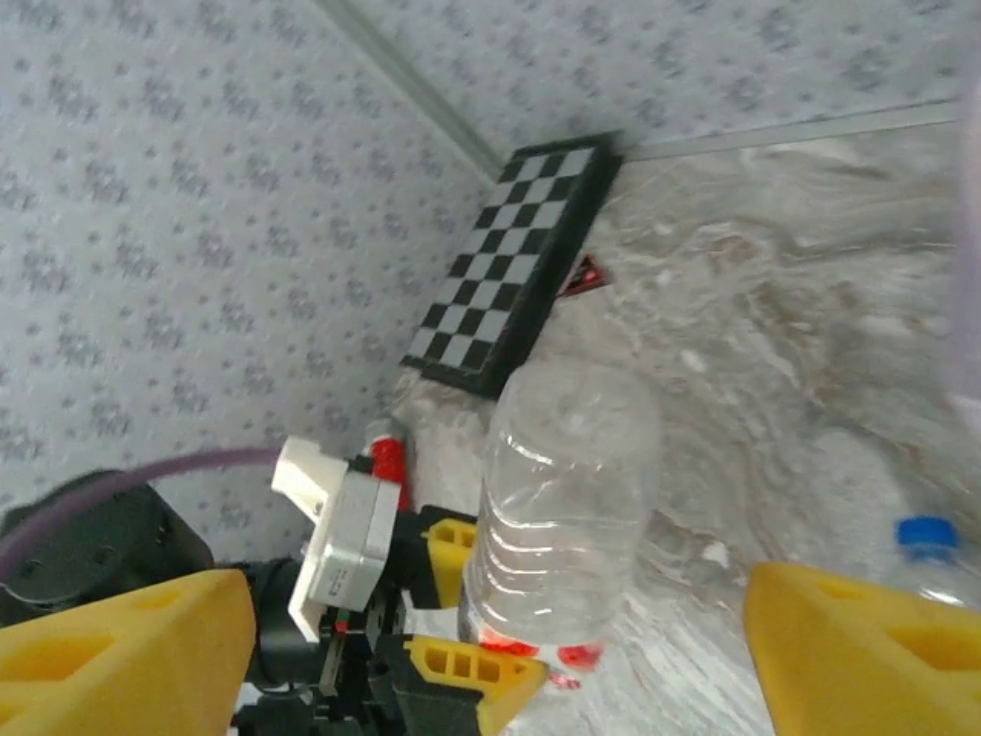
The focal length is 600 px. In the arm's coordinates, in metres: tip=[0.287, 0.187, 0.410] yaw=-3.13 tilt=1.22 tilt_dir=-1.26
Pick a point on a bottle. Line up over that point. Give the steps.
Bottle: pixel (574, 443)
Going straight down, the gripper lands: below the image
Error right in the image ≈ -0.031 m
Error up in the image ≈ 0.078 m
Image right, in the arm's axes = (cos(yaw), sin(yaw)) = (cos(-3.13), sin(-3.13)) = (-1.000, -0.012)
Image up, in the arm's axes = (-sin(yaw), cos(yaw)) = (0.012, -1.000)
Move = error right × image right + error up × image up = -0.031 × (-1.000, -0.012) + 0.078 × (0.012, -1.000) = (0.032, -0.078) m
Goal = tip + move = (0.287, 0.187) + (0.032, -0.078) = (0.319, 0.109) m
Distance to move = √(0.032² + (-0.078)²) = 0.084 m
Lined up before the move (within 0.02 m)? 0.084 ≥ 0.02, so no
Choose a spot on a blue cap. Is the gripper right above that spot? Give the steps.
Blue cap: pixel (917, 529)
Going straight down, the gripper lands: below the image
Error right in the image ≈ 0.042 m
Error up in the image ≈ 0.115 m
Image right, in the arm's axes = (cos(yaw), sin(yaw)) = (cos(-3.13), sin(-3.13)) = (-1.000, -0.012)
Image up, in the arm's axes = (-sin(yaw), cos(yaw)) = (0.012, -1.000)
Move = error right × image right + error up × image up = 0.042 × (-1.000, -0.012) + 0.115 × (0.012, -1.000) = (-0.041, -0.116) m
Goal = tip + move = (0.287, 0.187) + (-0.041, -0.116) = (0.246, 0.071) m
Distance to move = √((-0.041)² + (-0.116)²) = 0.123 m
Lined up (within 0.02 m)? 0.123 ≥ 0.02, so no
